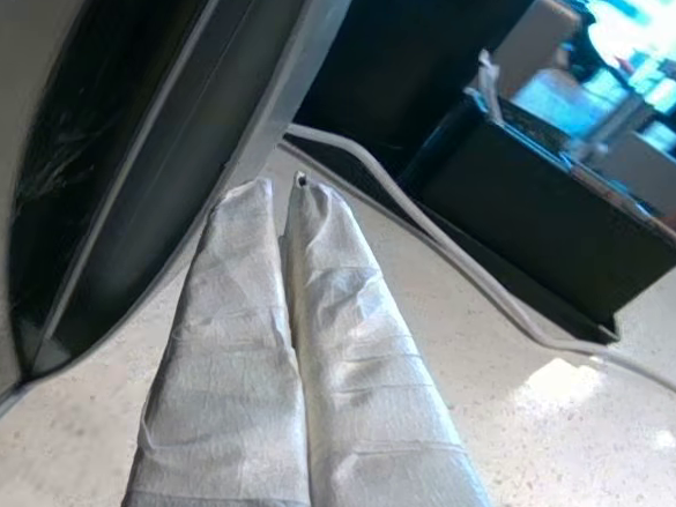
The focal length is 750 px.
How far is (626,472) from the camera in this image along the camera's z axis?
0.50 metres

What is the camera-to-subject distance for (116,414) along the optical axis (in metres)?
0.32

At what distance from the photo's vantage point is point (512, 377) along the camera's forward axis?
510mm

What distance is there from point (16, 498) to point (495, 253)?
0.38 meters

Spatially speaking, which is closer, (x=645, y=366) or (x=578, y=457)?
(x=578, y=457)

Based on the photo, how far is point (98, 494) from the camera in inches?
11.38

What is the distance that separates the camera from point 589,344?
0.56 metres

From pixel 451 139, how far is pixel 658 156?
6.758 ft

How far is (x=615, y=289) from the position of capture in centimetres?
55.6

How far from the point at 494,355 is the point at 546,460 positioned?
2.94 inches

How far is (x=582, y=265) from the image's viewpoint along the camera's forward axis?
1.810 ft

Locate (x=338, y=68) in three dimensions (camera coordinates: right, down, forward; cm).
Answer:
(-0.3, -13.5, 55.2)

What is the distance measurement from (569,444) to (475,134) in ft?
0.68

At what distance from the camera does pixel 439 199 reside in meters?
0.55

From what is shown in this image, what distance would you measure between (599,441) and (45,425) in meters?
0.36

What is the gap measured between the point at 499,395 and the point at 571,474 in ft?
0.19

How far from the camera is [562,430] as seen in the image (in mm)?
499

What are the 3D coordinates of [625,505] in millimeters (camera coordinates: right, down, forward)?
(167, 150, 481)

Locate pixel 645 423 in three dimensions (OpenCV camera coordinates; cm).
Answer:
(20.3, 11.5, 55.0)
